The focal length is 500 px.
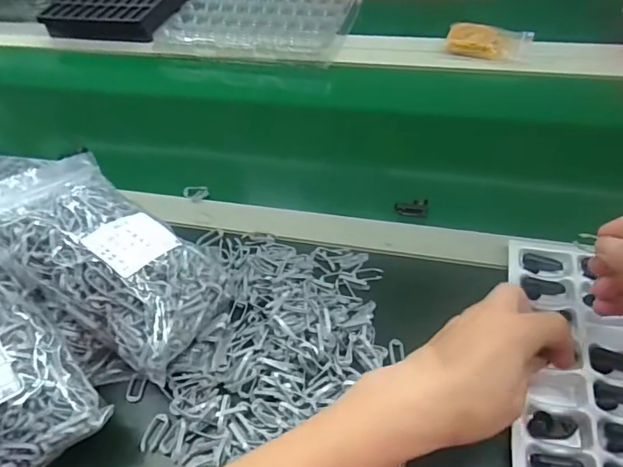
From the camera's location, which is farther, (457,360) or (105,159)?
(105,159)

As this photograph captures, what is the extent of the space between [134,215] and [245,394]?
18.4cm

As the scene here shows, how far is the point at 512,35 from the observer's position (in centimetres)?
71.0

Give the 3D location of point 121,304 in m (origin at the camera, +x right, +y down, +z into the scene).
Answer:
(-0.151, 0.056, 0.395)

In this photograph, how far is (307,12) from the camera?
2.646ft

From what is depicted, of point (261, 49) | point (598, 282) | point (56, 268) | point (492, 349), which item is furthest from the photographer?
point (261, 49)

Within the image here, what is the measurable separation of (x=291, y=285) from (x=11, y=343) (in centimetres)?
23.2

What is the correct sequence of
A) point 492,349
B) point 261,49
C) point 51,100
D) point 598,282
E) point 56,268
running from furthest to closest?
point 51,100, point 261,49, point 56,268, point 598,282, point 492,349

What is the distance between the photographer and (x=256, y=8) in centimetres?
83.2

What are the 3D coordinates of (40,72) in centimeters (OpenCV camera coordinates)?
(-55.7, -33.1, 102.2)

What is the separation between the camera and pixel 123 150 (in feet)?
3.79

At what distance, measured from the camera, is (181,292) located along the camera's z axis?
420mm

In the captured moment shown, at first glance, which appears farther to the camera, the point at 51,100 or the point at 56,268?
the point at 51,100

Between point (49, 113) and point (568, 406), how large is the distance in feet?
3.66

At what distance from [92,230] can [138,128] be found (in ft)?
2.60

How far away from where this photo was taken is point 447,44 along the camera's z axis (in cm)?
71.5

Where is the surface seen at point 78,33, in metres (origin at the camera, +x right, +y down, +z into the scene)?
(-0.391, -0.335, 0.834)

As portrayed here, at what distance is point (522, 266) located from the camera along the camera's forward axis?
0.47 metres

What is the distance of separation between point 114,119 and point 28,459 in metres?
0.89

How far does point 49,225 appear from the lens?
1.326ft

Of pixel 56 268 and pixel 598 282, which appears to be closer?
pixel 598 282

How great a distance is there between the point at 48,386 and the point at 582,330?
1.411ft

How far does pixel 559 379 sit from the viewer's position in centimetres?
41.0
